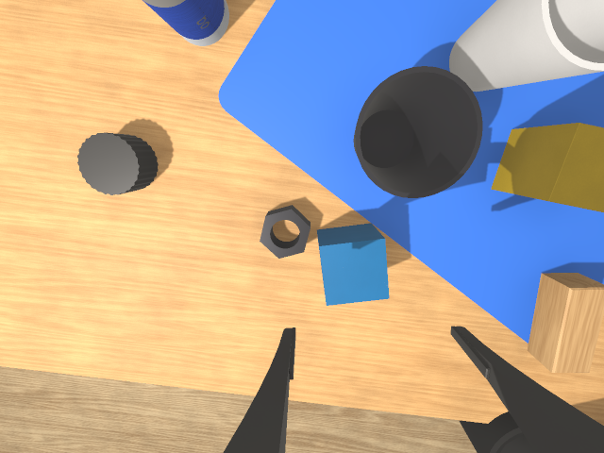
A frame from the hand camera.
### So is the cap at column 117, row 163 further from the camera than 0.1m, would you say?
yes

### Is the nut at column 279, row 244 located more distant from the camera compared to the block at column 353, row 264?
yes

### I want to know how far the cup at column 418, row 132 is from the camera. No need to be exact.
0.24m

### Now determine: the spot at column 359, row 417 or the spot at column 233, row 249, which is farther from the camera?
the spot at column 359, row 417

### Work out how far the spot at column 557, row 311 is from the camera's viewpoint. No need to be exact.
0.26m

### Does the gap between the lens and the spot at column 187, row 200 exceed 0.11m?
yes

